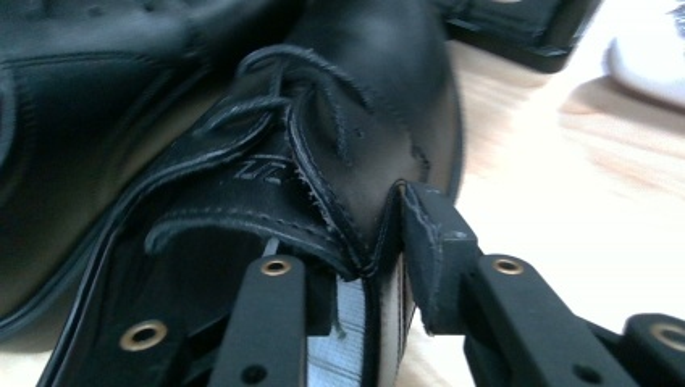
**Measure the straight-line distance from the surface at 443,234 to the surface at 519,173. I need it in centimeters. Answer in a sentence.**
The straight-line distance between the surface at 443,234 and the surface at 519,173 is 12.7 centimeters.

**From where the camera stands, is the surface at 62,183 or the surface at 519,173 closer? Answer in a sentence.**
Looking at the surface at 62,183 and the surface at 519,173, what sits nearer the lens is the surface at 62,183.

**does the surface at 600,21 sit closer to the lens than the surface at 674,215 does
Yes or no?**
no

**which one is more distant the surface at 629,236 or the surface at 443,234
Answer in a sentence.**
Of the surface at 629,236 and the surface at 443,234, the one with the larger depth is the surface at 629,236.

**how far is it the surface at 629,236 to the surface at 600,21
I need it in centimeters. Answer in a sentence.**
The real-world distance between the surface at 629,236 and the surface at 600,21 is approximately 13.4 centimeters.

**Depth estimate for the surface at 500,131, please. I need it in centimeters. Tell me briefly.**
The scene depth at the surface at 500,131 is 18.7 centimeters.

